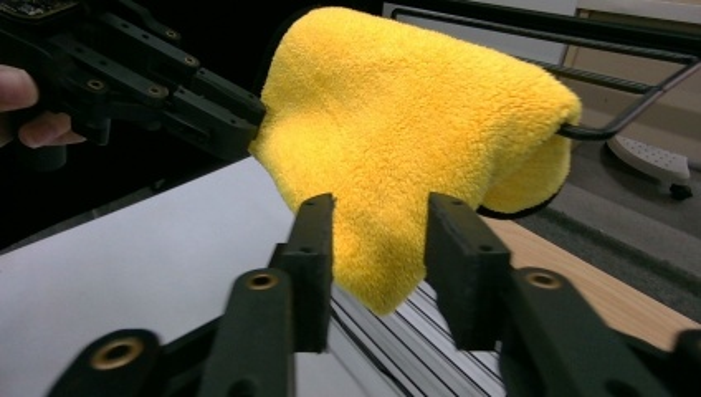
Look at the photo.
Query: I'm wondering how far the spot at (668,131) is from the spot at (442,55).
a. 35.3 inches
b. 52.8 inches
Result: b.
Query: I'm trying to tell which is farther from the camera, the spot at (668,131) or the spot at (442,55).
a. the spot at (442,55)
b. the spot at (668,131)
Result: b.
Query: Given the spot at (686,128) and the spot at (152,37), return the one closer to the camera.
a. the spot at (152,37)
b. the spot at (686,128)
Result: a.
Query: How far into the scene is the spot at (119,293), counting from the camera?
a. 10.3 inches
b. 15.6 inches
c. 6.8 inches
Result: b.
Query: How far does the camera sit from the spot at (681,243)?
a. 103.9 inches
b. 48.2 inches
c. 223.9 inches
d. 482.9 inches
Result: b.
